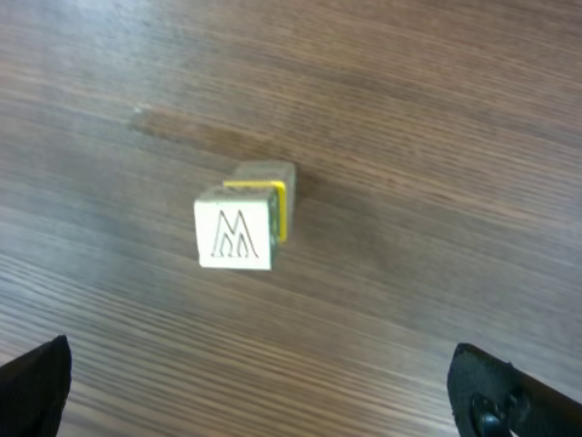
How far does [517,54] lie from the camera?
0.21 metres

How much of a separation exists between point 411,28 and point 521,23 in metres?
0.05

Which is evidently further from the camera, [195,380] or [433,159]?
[195,380]

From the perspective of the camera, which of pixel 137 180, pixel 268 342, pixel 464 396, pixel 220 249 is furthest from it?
pixel 268 342

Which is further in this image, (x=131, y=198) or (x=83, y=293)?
(x=83, y=293)

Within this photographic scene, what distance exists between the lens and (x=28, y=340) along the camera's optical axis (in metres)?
0.30

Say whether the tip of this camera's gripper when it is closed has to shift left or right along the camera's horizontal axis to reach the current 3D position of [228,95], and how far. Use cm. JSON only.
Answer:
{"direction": "left", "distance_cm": 2.9}

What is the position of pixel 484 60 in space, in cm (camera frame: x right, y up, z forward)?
(10.1, 8.3, 21.4)

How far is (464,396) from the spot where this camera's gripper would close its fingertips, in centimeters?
4.7

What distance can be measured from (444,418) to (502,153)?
7.38 inches

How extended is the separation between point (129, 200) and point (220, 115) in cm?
8.5

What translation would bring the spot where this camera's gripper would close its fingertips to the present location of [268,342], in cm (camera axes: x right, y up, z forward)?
(-0.8, -5.4, 18.5)

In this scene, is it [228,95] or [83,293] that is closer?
[228,95]

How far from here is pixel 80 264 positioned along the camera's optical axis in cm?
27.3

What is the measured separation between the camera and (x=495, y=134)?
0.739 ft

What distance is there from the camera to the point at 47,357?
81mm

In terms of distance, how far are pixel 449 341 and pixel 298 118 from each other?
175 mm

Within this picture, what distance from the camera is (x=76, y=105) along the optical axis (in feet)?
0.78

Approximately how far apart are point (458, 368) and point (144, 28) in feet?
0.75

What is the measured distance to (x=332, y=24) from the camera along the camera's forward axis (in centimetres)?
21.4

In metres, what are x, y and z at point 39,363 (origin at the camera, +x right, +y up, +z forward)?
(-0.053, -0.031, 0.078)

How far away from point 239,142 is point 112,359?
0.659 ft

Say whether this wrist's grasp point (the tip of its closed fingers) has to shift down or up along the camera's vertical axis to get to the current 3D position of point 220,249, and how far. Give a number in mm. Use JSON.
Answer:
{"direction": "up", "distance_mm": 22}

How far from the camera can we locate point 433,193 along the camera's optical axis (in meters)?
0.24

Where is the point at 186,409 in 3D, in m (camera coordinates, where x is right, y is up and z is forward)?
(-0.084, -0.152, 0.307)

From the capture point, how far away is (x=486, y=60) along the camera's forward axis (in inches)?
8.43

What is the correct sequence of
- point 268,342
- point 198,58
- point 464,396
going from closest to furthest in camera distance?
point 464,396 < point 198,58 < point 268,342
